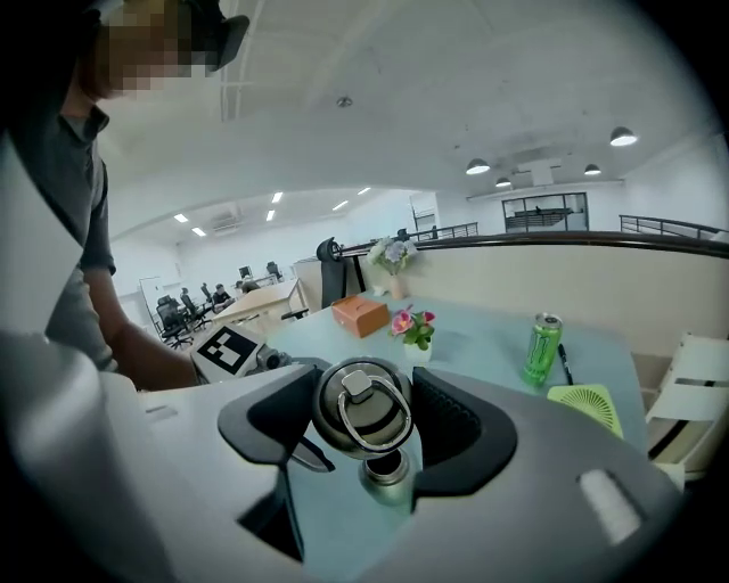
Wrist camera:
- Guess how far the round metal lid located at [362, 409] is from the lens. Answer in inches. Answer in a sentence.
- From where the picture was taken, the round metal lid located at [362, 409] is about 3.2 in away.
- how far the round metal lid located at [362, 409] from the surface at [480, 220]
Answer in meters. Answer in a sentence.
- The distance separating the round metal lid located at [362, 409] and the surface at [480, 220] is roughly 7.246 m.
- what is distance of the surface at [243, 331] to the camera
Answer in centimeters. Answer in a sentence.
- The surface at [243, 331] appears at a camera distance of 18.7 cm.
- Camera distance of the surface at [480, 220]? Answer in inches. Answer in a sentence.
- Measured from the camera, the surface at [480, 220] is 214.5 in away.
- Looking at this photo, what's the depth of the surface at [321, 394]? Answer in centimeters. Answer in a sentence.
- Measured from the camera, the surface at [321, 394] is 8.9 cm away.
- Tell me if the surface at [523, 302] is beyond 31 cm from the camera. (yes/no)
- Yes.
